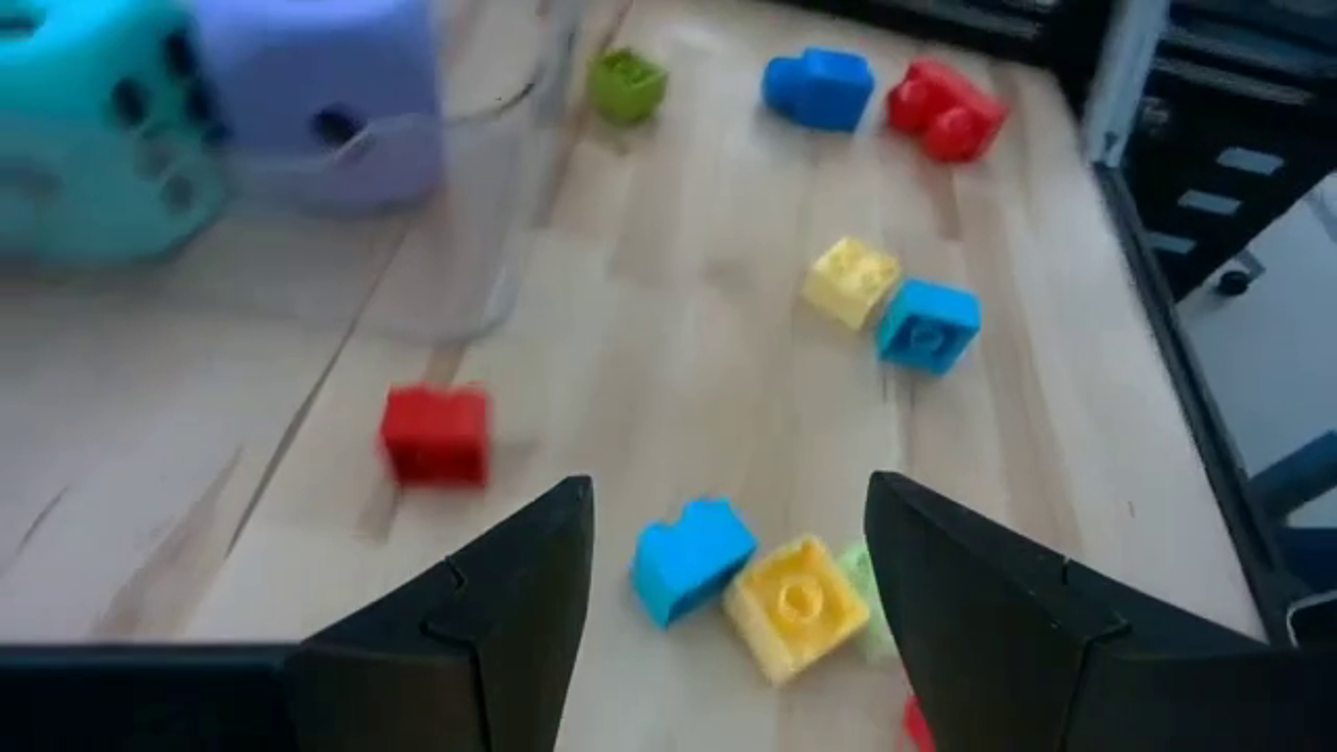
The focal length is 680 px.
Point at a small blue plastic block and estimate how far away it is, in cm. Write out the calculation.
Position in the image: (690, 562)
Edge pixels: (634, 591), (743, 521)
Span in pixels = √((743 - 634)² + (591 - 521)²) = 130 px
Physical span ≈ 4.1 cm
Distance from the camera = focal length × physical span / span in pixels = 680 × 4.1 / 130 = 21.4 cm
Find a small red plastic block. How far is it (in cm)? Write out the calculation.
Position in the image: (435, 437)
Edge pixels: (379, 436), (489, 436)
Span in pixels = 489 - 379 = 110 px
Physical span ≈ 3.3 cm
Distance from the camera = focal length × physical span / span in pixels = 680 × 3.3 / 110 = 20.4 cm
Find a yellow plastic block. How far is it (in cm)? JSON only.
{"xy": [799, 608], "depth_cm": 20.8}
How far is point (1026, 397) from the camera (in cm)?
29.8
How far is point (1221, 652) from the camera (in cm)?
4.8
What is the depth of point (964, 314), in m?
0.277
